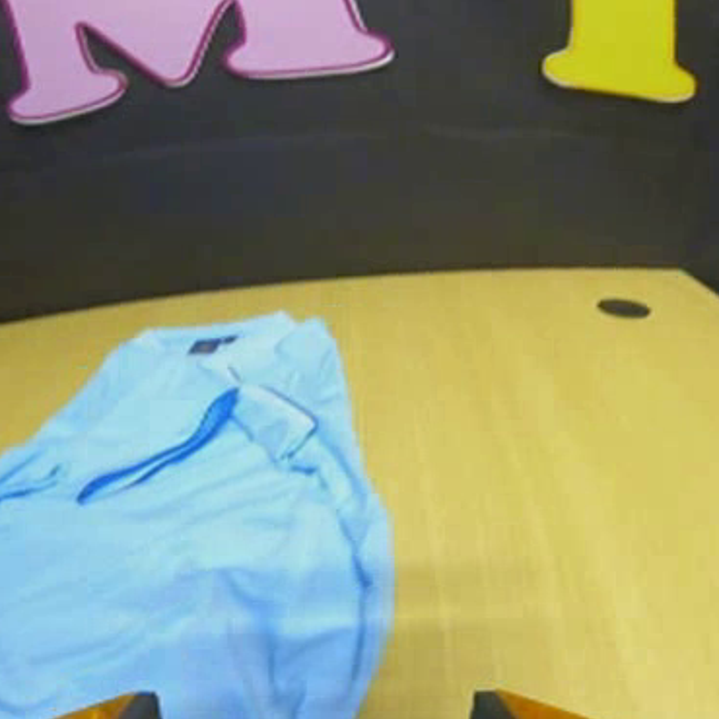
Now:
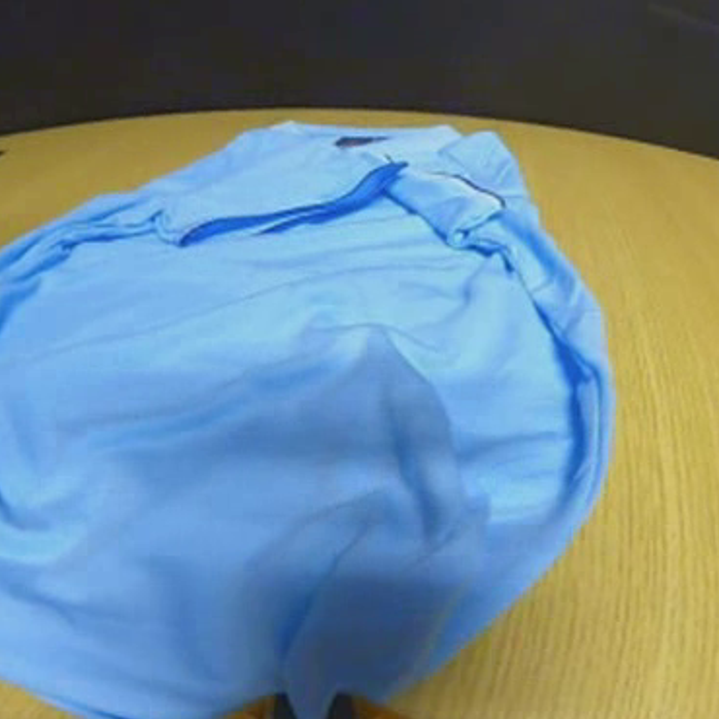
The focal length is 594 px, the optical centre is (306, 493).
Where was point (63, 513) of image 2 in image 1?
out of view
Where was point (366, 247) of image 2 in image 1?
[217, 484]
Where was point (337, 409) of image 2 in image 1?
[200, 638]
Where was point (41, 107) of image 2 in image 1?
out of view
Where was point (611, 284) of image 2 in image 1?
[411, 462]
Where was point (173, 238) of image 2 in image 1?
[73, 493]
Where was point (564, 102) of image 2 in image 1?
[384, 248]
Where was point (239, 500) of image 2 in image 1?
hidden
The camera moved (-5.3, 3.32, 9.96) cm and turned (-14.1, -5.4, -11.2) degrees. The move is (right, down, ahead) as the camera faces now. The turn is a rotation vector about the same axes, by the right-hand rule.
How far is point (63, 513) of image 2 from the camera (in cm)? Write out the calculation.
Match in image 1: out of view, so can't triangulate
Depth ≈ 20.1 cm
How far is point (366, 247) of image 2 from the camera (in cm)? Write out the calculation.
Match in image 1: (217, 484)
Lens distortion: too large to triangulate
Depth ≈ 29.3 cm
